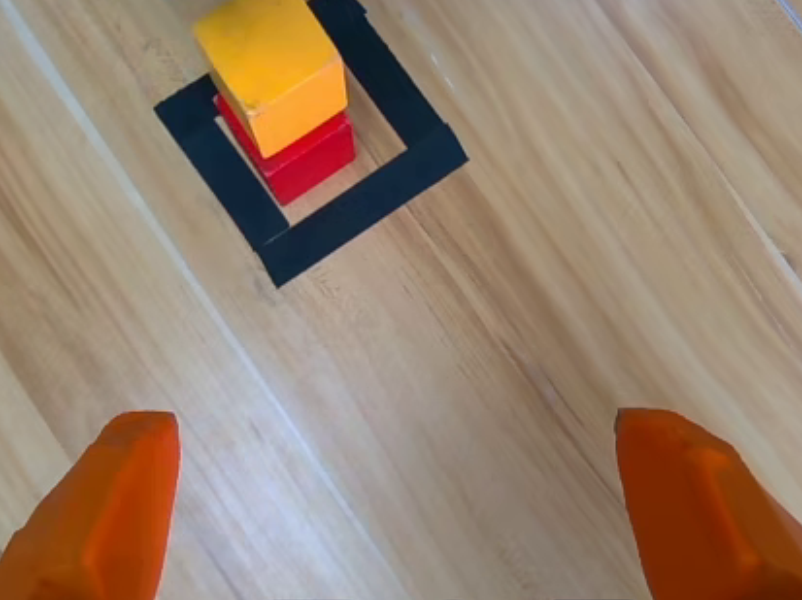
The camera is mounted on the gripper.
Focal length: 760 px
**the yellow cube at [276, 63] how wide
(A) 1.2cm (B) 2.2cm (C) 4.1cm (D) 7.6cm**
(C) 4.1cm

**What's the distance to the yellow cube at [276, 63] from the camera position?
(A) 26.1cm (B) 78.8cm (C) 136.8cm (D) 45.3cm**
(A) 26.1cm

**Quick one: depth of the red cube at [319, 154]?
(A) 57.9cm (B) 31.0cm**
(B) 31.0cm

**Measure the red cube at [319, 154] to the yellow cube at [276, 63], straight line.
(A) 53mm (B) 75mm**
(A) 53mm

